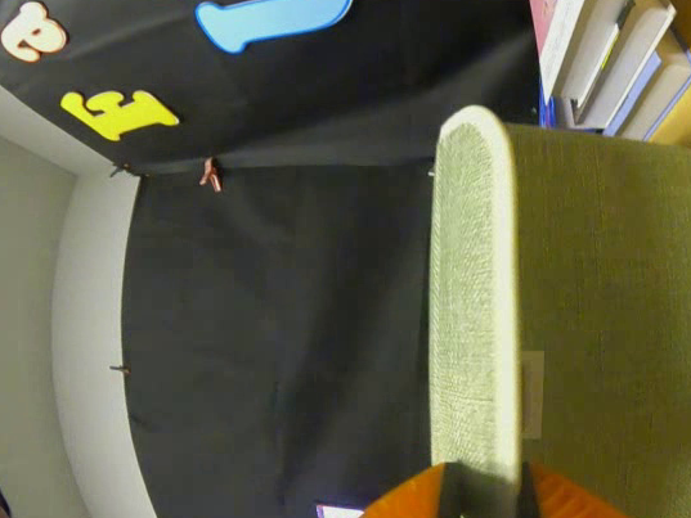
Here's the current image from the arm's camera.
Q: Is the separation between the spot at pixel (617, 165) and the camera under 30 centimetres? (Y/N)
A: Y.
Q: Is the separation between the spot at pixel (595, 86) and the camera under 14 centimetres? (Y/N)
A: N.
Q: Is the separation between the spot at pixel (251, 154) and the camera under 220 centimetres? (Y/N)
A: Y.
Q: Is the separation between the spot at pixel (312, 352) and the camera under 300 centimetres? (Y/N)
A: Y.
